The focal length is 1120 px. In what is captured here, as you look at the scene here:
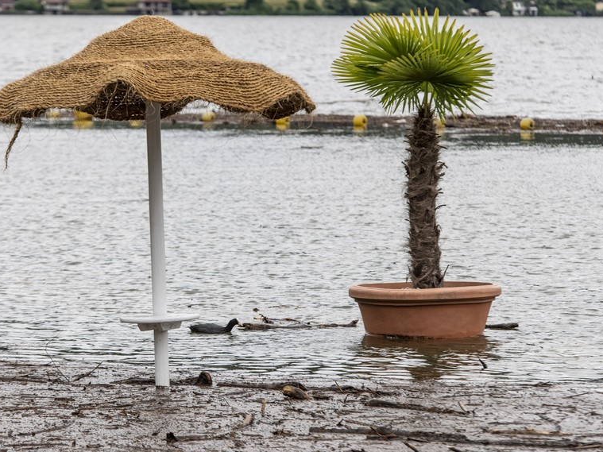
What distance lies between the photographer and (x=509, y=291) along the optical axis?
15.1 meters

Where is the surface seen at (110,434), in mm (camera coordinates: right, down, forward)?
(-1316, 1443, 7709)

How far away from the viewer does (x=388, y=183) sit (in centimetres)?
3055

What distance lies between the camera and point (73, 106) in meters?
8.02

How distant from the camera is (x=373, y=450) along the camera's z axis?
7304 millimetres

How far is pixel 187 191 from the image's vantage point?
29.1 m

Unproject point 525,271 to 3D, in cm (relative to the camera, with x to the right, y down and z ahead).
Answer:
(334, 68, 1674)

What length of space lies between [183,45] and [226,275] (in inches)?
314

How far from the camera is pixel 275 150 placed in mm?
41522

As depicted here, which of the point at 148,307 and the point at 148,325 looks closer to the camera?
the point at 148,325

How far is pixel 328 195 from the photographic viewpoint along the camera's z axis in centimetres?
2767

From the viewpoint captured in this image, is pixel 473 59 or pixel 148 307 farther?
pixel 148 307

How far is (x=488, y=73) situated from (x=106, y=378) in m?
4.89

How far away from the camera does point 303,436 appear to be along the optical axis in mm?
7653

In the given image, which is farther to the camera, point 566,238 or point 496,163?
point 496,163

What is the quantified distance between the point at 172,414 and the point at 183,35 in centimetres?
305

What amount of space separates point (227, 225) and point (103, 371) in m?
12.5

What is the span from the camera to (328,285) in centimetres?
1564

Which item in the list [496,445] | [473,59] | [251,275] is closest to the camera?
[496,445]

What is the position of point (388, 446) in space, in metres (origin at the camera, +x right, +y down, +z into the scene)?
(0.58, 1.46, 7.44)

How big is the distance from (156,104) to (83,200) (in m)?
19.1

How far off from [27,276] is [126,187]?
546 inches

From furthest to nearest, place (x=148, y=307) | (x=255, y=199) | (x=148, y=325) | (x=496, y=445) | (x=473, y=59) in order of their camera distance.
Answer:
(x=255, y=199) > (x=148, y=307) > (x=473, y=59) > (x=148, y=325) > (x=496, y=445)
